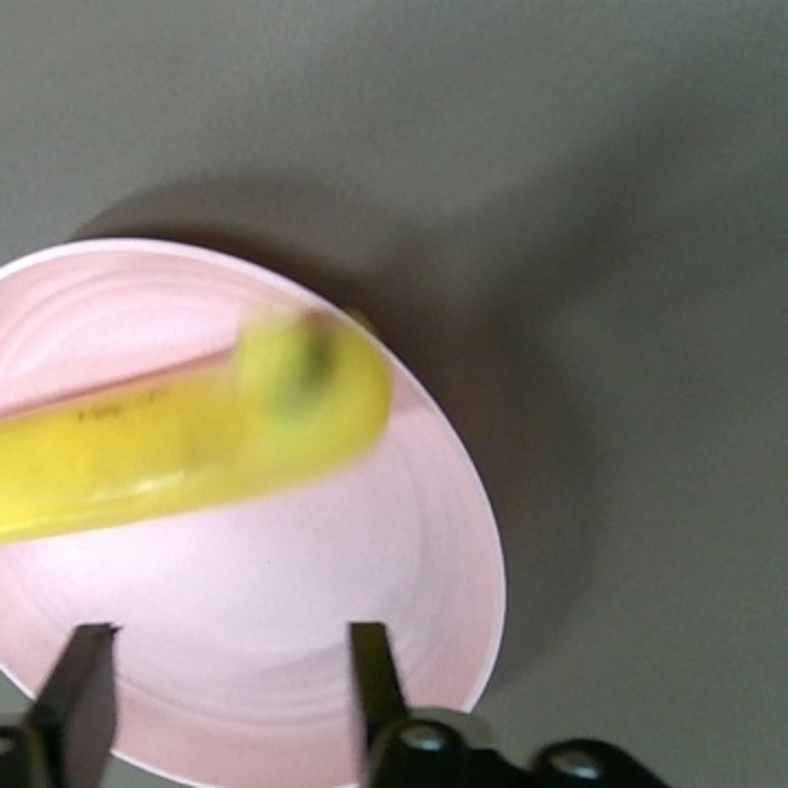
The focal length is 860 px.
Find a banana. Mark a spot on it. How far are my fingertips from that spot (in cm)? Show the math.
Where the fingertips would meet: pixel (228, 665), depth ≈ 16.4 cm
Banana: pixel (258, 419), depth ≈ 20.4 cm
Ahead = object depth − fingertip depth = 20.4 − 16.4 = 4.0 cm
Right of the fingertips ≈ 0.5 cm
Down from the fingertips ≈ -4.5 cm
Straight-line distance = √(ahead² + right² + down²) = √(4.0² + 0.5² + (-4.5)²) = 6.0 cm
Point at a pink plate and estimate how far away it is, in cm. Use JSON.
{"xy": [232, 599], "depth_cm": 28.5}
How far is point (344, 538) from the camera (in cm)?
25.9
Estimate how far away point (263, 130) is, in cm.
22.4
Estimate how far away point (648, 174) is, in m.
0.200
